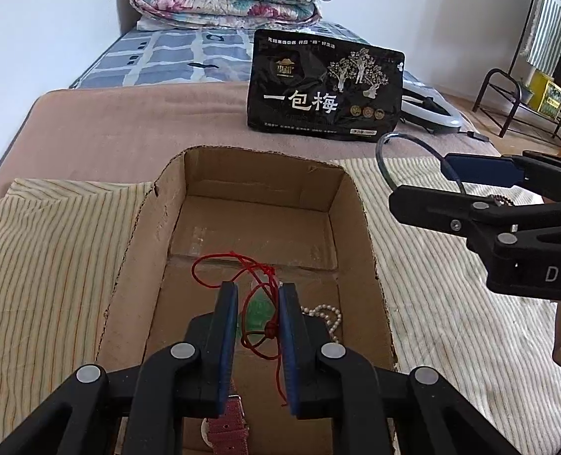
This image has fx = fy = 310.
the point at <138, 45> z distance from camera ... 752 mm
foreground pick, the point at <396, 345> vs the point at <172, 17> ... The point at <396, 345>
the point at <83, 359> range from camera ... 184 mm
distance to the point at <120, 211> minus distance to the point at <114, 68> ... -320 mm
